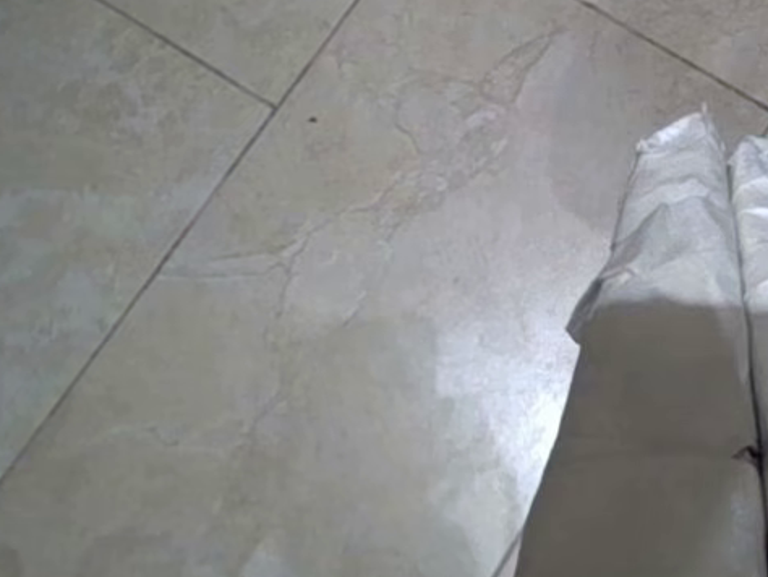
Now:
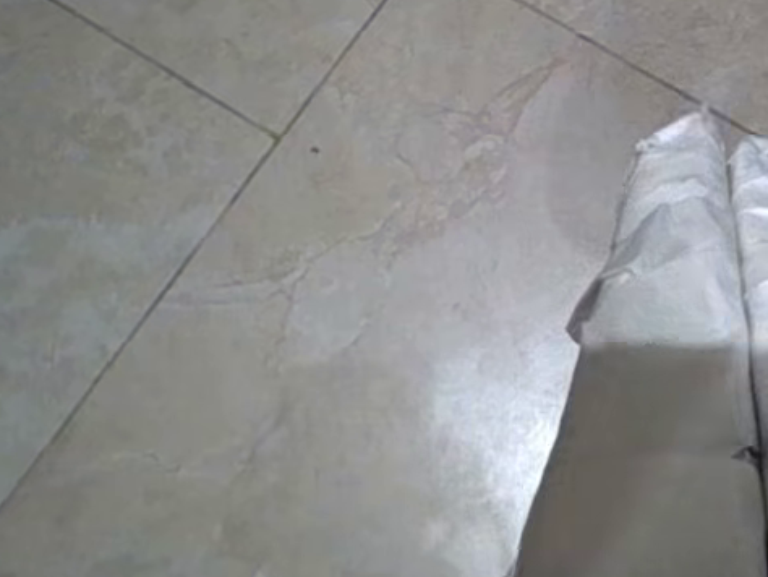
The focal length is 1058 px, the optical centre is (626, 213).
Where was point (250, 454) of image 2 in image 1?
[250, 428]
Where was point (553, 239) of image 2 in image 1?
[555, 211]
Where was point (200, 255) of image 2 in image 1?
[197, 227]
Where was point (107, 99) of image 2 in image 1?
[101, 68]
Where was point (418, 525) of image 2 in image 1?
[419, 499]
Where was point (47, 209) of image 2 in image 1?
[42, 180]
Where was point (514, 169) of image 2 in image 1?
[516, 139]
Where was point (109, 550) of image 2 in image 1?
[109, 524]
